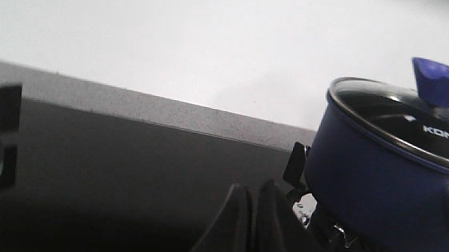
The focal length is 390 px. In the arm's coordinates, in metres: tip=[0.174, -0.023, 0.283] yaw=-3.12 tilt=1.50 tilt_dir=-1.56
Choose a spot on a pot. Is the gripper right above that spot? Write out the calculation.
Pot: at (392, 189)
Spot straight below the gripper: below the picture
Error right in the picture ≈ 0.120 m
Error up in the picture ≈ 0.139 m
Picture right, in the arm's axes = (cos(yaw), sin(yaw)) = (cos(-3.12), sin(-3.12)) = (-1.000, -0.022)
Picture up, in the arm's axes = (-sin(yaw), cos(yaw)) = (0.022, -1.000)
Move = error right × picture right + error up × picture up = 0.120 × (-1.000, -0.022) + 0.139 × (0.022, -1.000) = (-0.117, -0.142) m
New position = tip + move = (0.174, -0.023) + (-0.117, -0.142) = (0.057, -0.165) m
Distance to move = √((-0.117)² + (-0.142)²) = 0.184 m
Lined up (within 0.02 m)? 0.184 ≥ 0.02, so no
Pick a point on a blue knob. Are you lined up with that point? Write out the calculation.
Blue knob: at (443, 81)
Spot straight below the gripper: below the picture
Error right in the picture ≈ 0.153 m
Error up in the picture ≈ 0.196 m
Picture right, in the arm's axes = (cos(yaw), sin(yaw)) = (cos(-3.12), sin(-3.12)) = (-1.000, -0.022)
Picture up, in the arm's axes = (-sin(yaw), cos(yaw)) = (0.022, -1.000)
Move = error right × picture right + error up × picture up = 0.153 × (-1.000, -0.022) + 0.196 × (0.022, -1.000) = (-0.149, -0.199) m
New position = tip + move = (0.174, -0.023) + (-0.149, -0.199) = (0.025, -0.222) m
Distance to move = √((-0.149)² + (-0.199)²) = 0.249 m
Lined up (within 0.02 m)? 0.249 ≥ 0.02, so no
